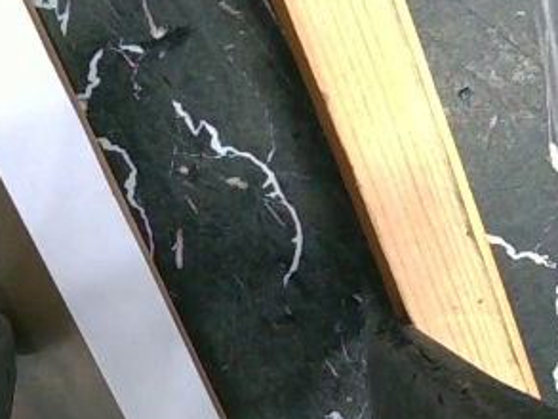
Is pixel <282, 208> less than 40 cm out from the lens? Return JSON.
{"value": true}
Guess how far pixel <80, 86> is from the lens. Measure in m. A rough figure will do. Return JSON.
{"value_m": 0.14}
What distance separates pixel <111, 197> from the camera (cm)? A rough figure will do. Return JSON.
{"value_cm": 14}
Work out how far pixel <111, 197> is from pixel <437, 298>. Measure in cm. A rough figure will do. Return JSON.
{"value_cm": 6}
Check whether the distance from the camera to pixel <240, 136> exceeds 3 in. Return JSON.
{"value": true}
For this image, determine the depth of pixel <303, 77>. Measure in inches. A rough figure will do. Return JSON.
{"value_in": 6}
